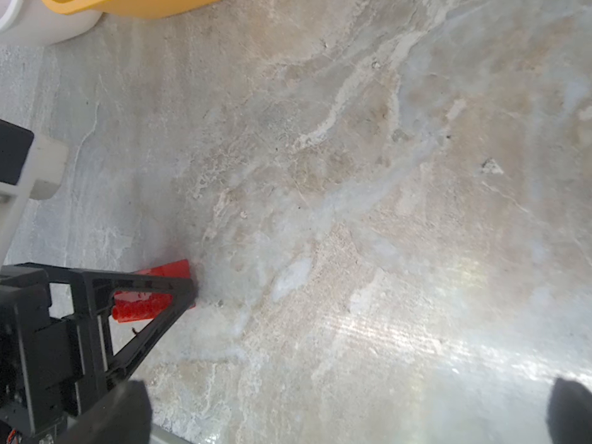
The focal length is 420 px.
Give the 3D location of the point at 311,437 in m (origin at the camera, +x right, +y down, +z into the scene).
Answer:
(0.011, 0.112, 0.259)

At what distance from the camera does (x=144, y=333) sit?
275 mm

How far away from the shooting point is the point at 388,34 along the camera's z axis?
0.198 m

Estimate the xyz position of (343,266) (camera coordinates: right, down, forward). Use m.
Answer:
(0.027, 0.021, 0.231)

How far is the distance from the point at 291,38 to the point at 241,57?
4.0cm

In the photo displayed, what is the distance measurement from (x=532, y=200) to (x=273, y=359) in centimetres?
17.3

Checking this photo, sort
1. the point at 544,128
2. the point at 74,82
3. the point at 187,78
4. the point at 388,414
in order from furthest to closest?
the point at 74,82
the point at 187,78
the point at 388,414
the point at 544,128

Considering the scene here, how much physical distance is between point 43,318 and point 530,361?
22.6 cm

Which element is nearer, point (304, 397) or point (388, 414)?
point (388, 414)

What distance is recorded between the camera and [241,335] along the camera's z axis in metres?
0.286

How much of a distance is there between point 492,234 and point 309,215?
0.329 feet

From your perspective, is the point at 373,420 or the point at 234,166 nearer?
the point at 373,420

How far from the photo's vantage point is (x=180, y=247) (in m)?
0.315

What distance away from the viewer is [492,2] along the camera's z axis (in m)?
0.166

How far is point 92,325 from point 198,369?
0.315 feet

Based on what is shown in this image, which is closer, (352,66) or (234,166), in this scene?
(352,66)

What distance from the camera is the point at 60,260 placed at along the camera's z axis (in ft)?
1.383

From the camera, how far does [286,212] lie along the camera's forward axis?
0.252 m

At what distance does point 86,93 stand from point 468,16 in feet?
1.050

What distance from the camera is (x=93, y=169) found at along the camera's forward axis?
375 millimetres

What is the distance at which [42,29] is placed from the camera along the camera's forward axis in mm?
330

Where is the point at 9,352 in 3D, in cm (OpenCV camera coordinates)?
(-13.5, 5.7, 23.5)

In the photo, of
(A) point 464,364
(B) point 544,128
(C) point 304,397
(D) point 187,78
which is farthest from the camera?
(D) point 187,78
